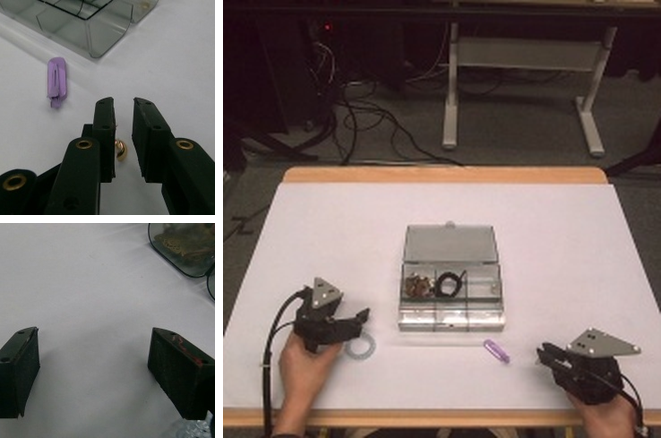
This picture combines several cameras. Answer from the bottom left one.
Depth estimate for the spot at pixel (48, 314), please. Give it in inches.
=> Around 6.4 in.
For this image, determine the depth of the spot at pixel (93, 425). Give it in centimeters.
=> Around 12.0 cm.
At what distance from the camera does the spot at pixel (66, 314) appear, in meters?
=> Around 0.167 m.
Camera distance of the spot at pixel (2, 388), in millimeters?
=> Around 65 mm.
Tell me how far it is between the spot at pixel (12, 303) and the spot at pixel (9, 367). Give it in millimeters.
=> Around 113 mm.
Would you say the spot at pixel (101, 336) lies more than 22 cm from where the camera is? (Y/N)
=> N.
